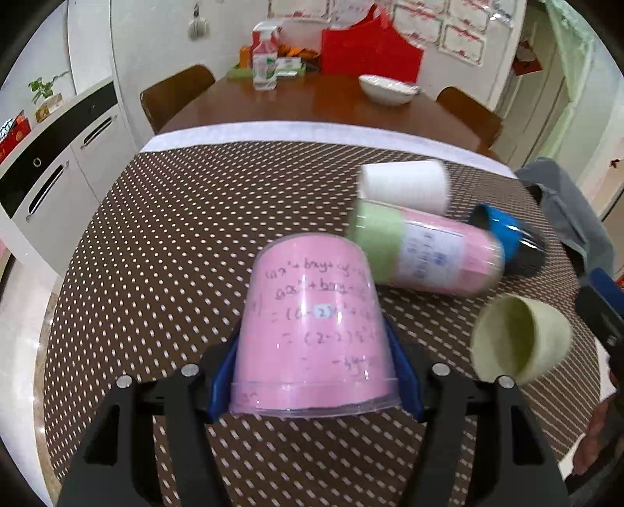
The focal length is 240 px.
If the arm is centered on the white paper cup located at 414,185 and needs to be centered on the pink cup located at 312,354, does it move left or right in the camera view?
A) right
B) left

B) left

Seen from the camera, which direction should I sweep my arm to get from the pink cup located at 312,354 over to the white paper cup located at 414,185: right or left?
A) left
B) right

B) right

